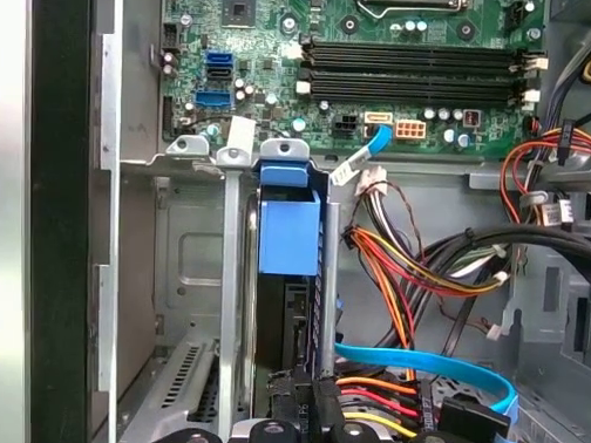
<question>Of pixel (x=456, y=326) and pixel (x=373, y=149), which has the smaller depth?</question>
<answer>Pixel (x=373, y=149).</answer>
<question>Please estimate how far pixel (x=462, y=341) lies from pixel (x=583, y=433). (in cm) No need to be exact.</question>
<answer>9 cm.</answer>
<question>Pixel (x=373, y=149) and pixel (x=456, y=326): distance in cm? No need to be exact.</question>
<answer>14 cm.</answer>
